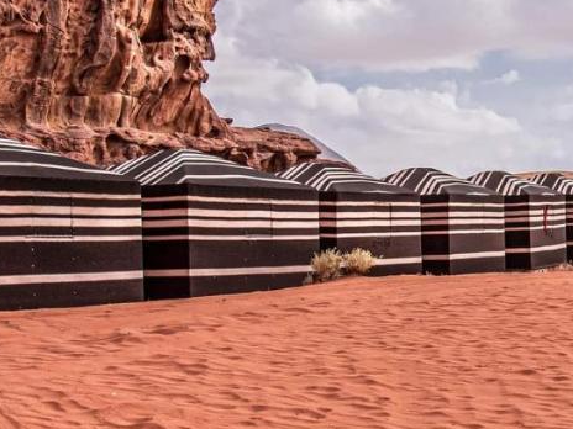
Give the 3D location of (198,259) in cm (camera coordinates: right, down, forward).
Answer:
(-133, 70, 1620)

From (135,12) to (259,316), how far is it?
29283 mm

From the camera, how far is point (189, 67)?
43276mm

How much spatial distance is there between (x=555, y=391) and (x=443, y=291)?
7.31 metres

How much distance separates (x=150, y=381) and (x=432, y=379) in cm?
254

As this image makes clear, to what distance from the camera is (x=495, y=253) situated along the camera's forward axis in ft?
78.7

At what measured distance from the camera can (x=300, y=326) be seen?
12.2 m

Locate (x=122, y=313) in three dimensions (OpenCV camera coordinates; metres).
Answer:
(-2.11, 1.31, 13.93)

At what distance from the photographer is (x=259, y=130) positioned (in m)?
47.9

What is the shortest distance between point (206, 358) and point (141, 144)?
2852 centimetres

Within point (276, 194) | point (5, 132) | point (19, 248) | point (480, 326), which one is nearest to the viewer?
point (480, 326)

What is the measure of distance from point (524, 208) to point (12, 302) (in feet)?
49.5

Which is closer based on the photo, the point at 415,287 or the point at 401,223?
the point at 415,287

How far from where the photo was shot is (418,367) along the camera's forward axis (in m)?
9.50

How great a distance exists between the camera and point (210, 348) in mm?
10887

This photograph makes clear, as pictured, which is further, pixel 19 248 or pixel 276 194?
pixel 276 194

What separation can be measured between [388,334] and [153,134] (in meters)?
28.6

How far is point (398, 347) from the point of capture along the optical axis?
10.6m

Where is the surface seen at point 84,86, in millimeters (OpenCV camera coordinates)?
(-7172, -4703, 38060)

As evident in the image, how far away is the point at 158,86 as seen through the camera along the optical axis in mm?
41198

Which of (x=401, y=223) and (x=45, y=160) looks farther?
(x=401, y=223)

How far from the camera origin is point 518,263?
82.2ft

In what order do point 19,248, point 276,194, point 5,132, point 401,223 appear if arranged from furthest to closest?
point 5,132
point 401,223
point 276,194
point 19,248
